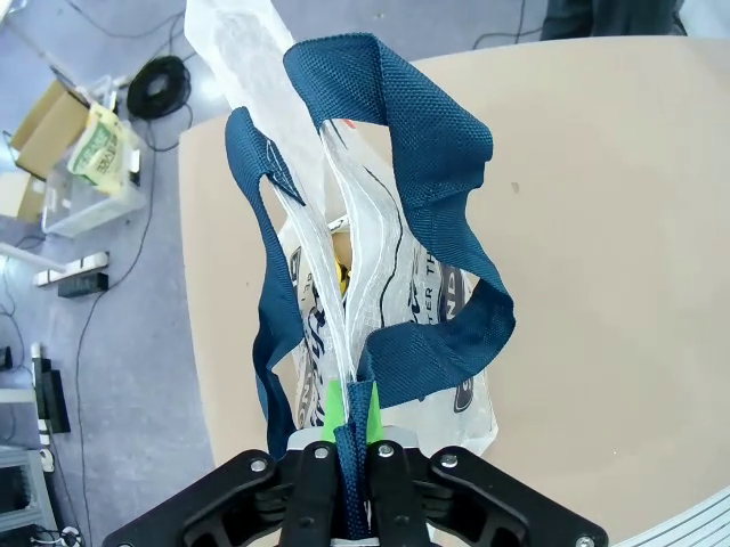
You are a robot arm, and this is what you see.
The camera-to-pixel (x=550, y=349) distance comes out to 1.2 ft.
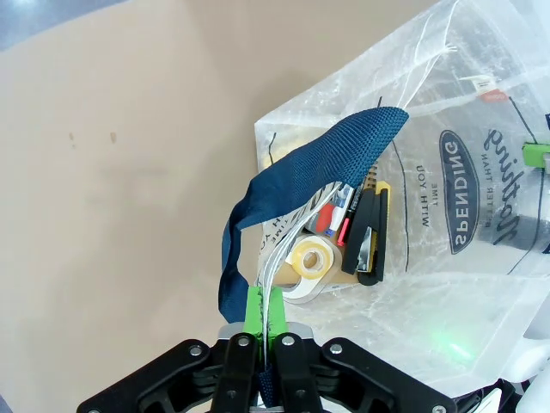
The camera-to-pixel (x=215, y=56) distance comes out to 1.2 ft.
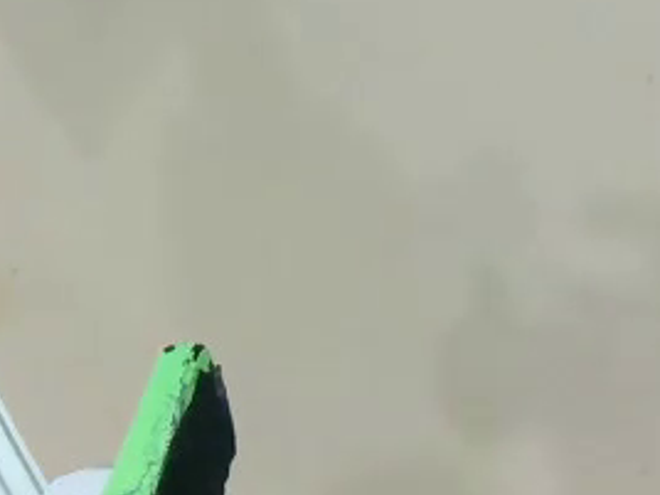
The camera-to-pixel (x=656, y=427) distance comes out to 1.3 ft.
